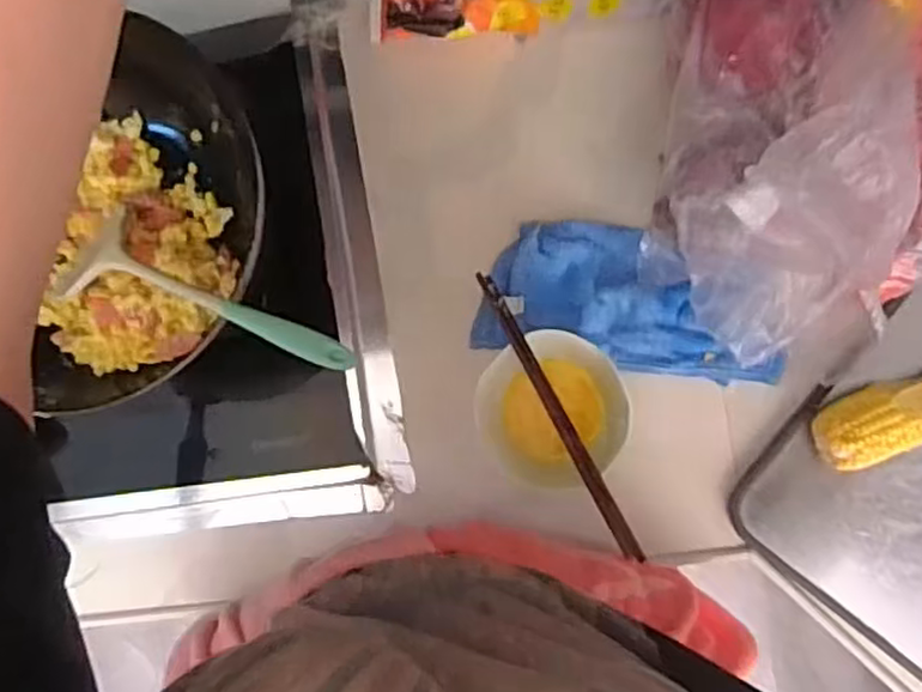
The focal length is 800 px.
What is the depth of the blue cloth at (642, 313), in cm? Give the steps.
Edges: (475, 317), (784, 361)
Real size ≈ 26.0 cm
Size in pixels = √((784 − 475)² + (361 − 317)²) = 312 px
Depth = focal length × real size ÷ size in pixels = 800 × 26.0 ÷ 312 = 66.7 cm
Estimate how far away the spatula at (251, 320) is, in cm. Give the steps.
Edges: (59, 278), (354, 356)
Real size ≈ 21.9 cm
Size in pixels = √((354 − 59)² + (356 − 278)²) = 305 px
Depth = focal length × real size ÷ size in pixels = 800 × 21.9 ÷ 305 = 57.4 cm
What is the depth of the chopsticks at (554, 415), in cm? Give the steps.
Edges: (479, 271), (639, 562)
Real size ≈ 25.7 cm
Size in pixels = √((639 − 479)² + (562 − 271)²) = 332 px
Depth = focal length × real size ÷ size in pixels = 800 × 25.7 ÷ 332 = 61.9 cm
